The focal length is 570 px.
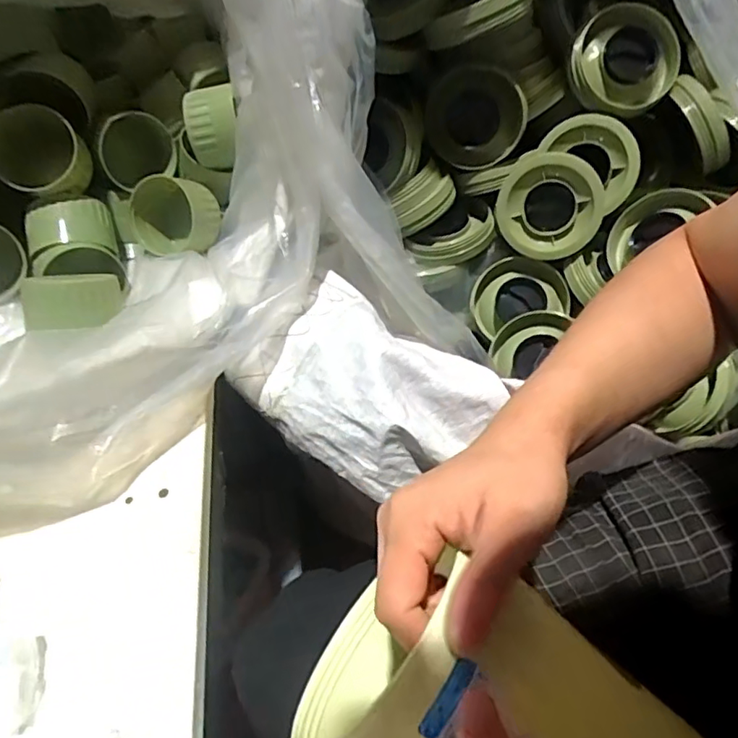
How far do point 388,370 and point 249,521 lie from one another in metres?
0.54

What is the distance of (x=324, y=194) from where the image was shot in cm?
58.0

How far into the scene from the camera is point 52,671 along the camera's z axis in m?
0.43

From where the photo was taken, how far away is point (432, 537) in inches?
10.07

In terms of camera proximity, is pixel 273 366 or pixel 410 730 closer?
pixel 410 730

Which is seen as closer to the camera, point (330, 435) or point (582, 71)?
point (330, 435)

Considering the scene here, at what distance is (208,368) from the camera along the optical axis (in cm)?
54.2

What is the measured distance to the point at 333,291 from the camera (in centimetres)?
62.9

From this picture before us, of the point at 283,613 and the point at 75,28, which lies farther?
the point at 75,28

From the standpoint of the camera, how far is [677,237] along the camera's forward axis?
389mm

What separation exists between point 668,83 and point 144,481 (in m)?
0.79

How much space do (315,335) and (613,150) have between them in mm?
480

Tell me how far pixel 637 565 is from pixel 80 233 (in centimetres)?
67.6

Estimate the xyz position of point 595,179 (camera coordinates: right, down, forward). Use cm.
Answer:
(30.0, -25.1, 75.3)

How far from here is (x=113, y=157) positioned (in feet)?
2.49

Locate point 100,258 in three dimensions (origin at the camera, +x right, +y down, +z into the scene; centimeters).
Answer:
(-30.9, -12.7, 65.5)

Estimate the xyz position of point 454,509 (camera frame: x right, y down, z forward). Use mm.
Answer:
(39, 64, 258)

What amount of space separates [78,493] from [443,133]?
61.6cm

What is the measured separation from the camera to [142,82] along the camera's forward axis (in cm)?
78.5

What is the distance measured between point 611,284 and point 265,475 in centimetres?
72.0

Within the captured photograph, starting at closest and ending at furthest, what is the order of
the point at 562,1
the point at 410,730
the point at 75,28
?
the point at 410,730 < the point at 75,28 < the point at 562,1

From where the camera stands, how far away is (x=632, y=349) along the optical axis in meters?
0.34

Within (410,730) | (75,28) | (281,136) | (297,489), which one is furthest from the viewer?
(297,489)
